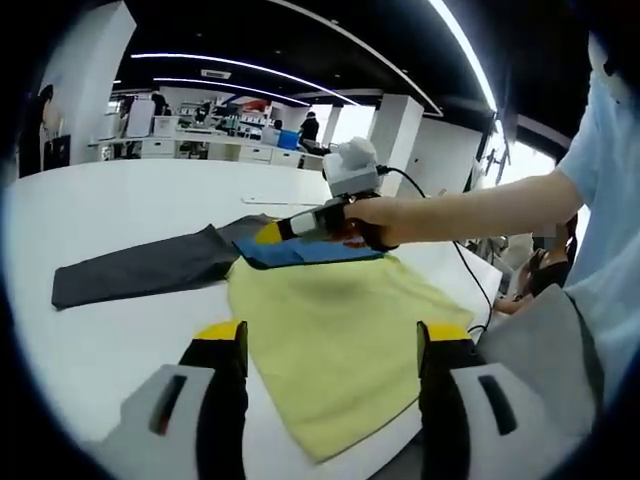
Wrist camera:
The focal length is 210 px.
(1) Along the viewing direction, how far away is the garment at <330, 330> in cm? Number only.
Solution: 22.9
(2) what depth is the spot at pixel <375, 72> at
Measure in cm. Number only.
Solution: 314.5
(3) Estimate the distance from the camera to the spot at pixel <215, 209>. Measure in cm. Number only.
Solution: 43.1
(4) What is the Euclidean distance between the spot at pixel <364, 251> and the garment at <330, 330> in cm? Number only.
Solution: 22.4
